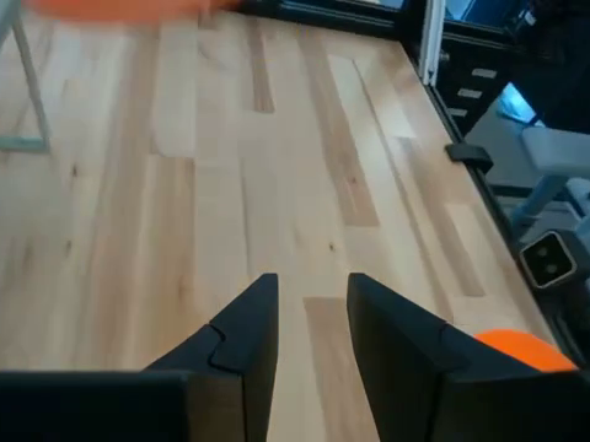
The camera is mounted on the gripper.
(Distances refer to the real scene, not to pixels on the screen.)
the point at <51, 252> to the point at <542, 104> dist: 2593 millimeters.
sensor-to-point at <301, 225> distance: 365 millimeters.
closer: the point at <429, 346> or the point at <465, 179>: The point at <429, 346>.
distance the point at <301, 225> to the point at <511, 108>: 2511 millimeters.
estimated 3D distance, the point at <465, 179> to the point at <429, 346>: 444 millimeters.
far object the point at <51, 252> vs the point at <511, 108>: The point at <511, 108>.
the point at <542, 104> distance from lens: 2252 millimeters.
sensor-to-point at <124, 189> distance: 336 millimeters.
